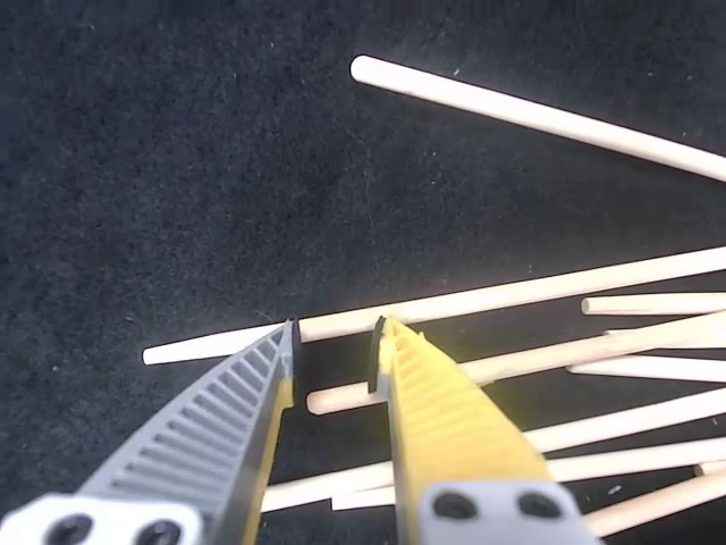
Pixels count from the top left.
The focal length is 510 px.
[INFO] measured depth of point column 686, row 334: 13.7cm.
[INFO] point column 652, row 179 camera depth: 13.7cm.
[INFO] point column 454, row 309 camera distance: 13.5cm.
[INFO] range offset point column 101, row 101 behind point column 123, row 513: 6.4cm.
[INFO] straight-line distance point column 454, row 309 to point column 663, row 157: 6.7cm.
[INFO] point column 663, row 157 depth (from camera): 13.5cm.
